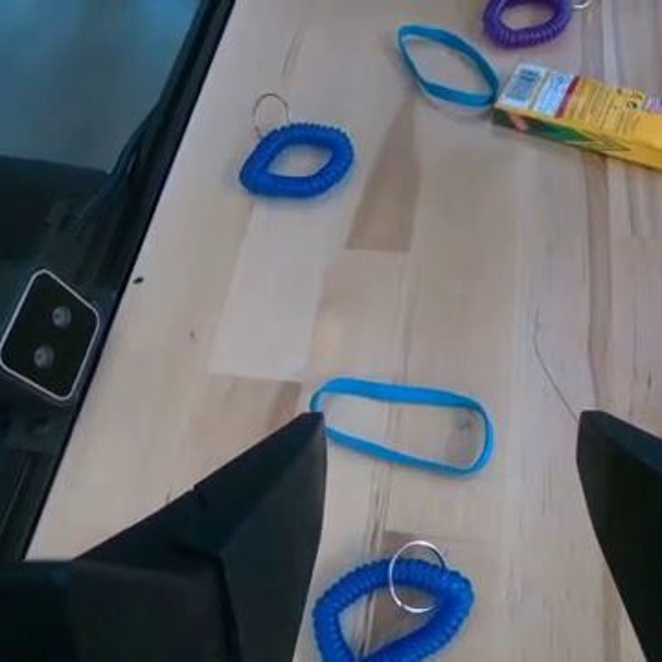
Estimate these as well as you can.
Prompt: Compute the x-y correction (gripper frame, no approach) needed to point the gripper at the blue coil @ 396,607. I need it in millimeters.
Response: left 15 and down 114

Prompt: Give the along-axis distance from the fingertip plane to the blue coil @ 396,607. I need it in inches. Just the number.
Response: 2.8

